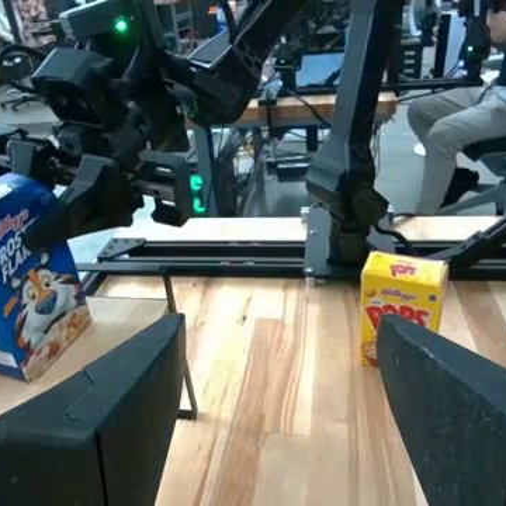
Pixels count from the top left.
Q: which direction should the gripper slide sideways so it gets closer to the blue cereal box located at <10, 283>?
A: Left.
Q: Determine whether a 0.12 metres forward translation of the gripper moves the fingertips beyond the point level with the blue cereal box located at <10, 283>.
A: No.
